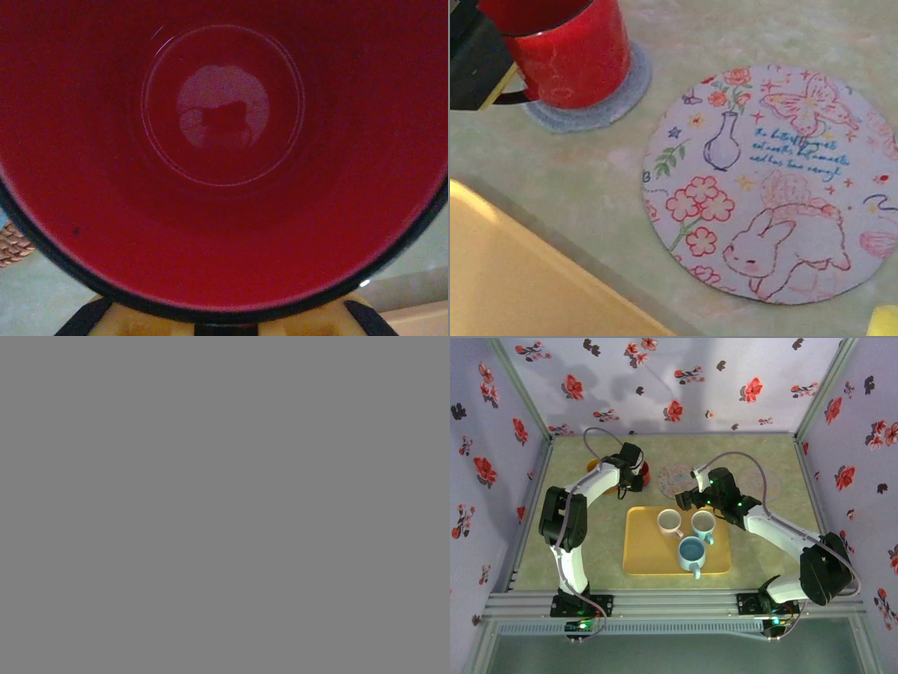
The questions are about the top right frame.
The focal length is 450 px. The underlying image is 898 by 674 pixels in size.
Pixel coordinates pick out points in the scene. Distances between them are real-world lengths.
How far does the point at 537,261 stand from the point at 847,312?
187 mm

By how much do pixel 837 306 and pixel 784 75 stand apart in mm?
173

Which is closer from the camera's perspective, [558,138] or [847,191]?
[847,191]

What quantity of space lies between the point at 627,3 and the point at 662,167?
0.599 ft

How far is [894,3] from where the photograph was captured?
381 mm

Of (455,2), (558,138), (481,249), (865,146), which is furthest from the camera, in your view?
(558,138)

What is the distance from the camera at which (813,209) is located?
29.0cm

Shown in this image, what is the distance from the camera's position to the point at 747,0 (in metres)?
0.40

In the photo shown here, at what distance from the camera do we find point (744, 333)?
0.843ft

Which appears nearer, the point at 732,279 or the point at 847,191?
the point at 732,279

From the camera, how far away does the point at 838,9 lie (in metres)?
0.38

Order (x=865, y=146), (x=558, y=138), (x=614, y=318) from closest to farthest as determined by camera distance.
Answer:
1. (x=614, y=318)
2. (x=865, y=146)
3. (x=558, y=138)

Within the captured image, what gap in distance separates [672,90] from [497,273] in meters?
0.18

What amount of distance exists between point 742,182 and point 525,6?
7.83 inches

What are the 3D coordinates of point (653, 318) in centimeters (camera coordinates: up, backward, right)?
(-8.4, -24.9, -1.2)

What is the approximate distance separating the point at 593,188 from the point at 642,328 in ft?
0.34

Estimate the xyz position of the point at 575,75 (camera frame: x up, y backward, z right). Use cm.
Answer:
(6.1, -28.8, -6.5)

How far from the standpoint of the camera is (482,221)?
299 millimetres

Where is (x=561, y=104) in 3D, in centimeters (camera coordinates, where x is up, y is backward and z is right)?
(4.5, -30.9, -7.9)

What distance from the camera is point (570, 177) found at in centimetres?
31.7

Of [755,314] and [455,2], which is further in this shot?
[755,314]

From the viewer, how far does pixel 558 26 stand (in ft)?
0.83

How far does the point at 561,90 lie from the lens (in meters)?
0.30
